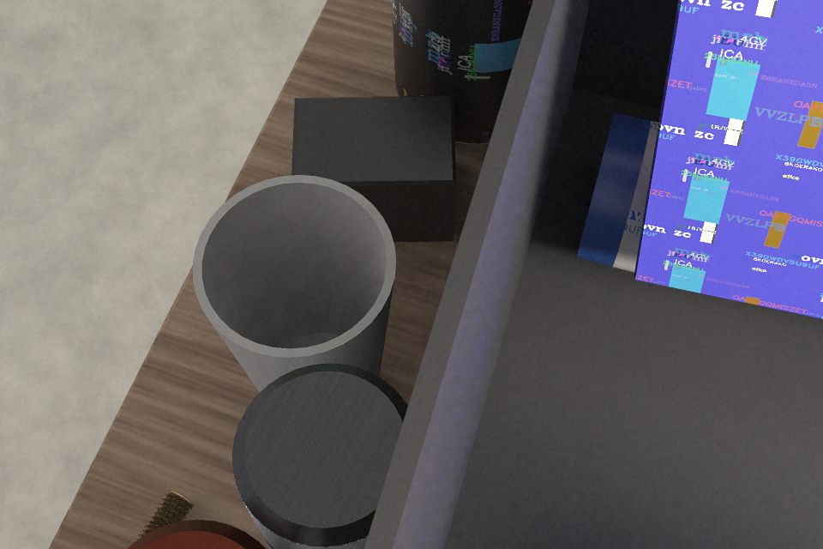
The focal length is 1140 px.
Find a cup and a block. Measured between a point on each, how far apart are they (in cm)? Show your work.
Cup: at (297, 276), depth ≈ 43.3 cm
Block: at (385, 157), depth ≈ 45.5 cm
Difference across the image ≈ 5.8 cm
Depth difference = 45.5 − 43.3 = 2.2 cm
Distance = √(difference across the image² + depth difference²) = √(5.8² + 2.2²) = 6.2 cm
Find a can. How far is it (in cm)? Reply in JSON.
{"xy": [317, 455], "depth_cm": 31.6}
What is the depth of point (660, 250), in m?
0.391
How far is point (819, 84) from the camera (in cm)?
30.3
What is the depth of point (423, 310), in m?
0.481
